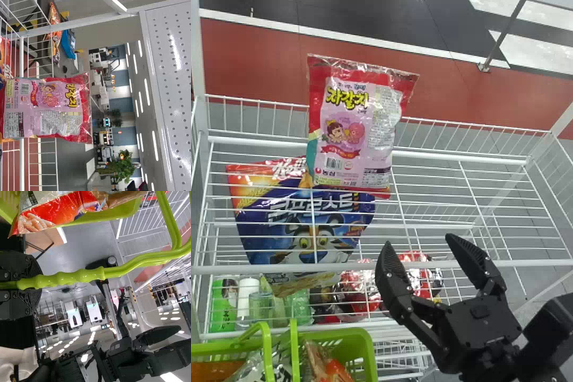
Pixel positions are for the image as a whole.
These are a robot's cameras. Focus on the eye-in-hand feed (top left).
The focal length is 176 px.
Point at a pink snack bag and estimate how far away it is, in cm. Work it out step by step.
Position in the image: (47, 109)
Edge pixels: (3, 108), (90, 108)
Size in the image = 90 − 3 = 87 px
Physical size ≈ 19.7 cm
Distance from the camera = focal length × physical size ÷ size in the image = 176 × 19.7 ÷ 87 = 39.9 cm
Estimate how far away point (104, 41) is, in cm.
239.5
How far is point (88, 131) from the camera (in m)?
0.417
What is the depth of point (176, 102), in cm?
38.9
